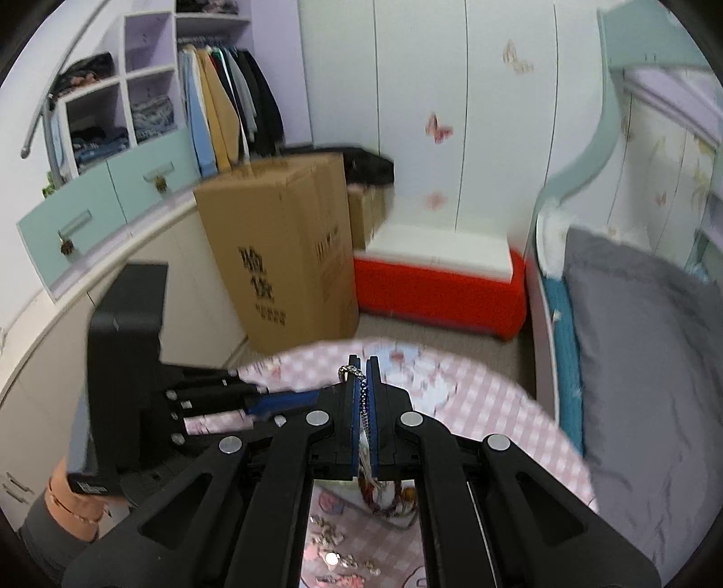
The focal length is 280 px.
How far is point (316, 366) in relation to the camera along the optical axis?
1.189 feet

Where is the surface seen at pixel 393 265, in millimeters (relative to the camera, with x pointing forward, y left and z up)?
(1158, -140, 122)

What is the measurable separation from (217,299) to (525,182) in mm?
1435

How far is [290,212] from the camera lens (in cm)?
71.4

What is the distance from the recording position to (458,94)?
898 mm

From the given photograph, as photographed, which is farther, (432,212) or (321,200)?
(432,212)

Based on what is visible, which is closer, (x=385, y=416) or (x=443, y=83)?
(x=385, y=416)

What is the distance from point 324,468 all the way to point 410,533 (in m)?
0.228

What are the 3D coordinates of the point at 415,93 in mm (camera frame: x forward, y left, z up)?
(962, -236, 869)

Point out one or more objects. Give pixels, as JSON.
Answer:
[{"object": "silver chain necklace", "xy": [364, 407]}]

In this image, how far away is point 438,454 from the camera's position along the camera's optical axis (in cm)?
6.3

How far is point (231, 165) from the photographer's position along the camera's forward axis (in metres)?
0.948

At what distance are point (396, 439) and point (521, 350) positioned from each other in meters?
1.336

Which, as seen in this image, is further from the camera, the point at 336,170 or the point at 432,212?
the point at 432,212

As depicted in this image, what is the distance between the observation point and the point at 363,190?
1.055m

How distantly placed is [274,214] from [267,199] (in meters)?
0.049

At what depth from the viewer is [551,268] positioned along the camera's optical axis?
915 mm

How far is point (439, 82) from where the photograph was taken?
0.894m
